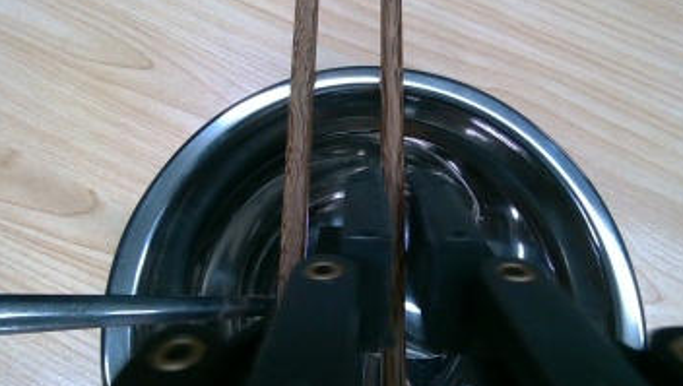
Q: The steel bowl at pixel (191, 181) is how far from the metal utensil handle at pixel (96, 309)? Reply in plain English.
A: Around 40 millimetres, point to point.
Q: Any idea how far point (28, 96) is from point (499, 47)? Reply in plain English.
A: Just about 212 millimetres.
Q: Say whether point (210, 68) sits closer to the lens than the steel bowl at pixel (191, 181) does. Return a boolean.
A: False
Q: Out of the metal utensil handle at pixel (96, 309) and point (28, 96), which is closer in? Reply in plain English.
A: It looks like the metal utensil handle at pixel (96, 309) is nearer.
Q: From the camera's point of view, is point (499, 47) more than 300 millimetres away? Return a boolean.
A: False
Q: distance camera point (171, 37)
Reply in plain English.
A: About 197 millimetres.
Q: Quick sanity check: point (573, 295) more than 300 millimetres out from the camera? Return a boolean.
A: False
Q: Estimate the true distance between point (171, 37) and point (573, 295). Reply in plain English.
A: Roughly 194 millimetres.
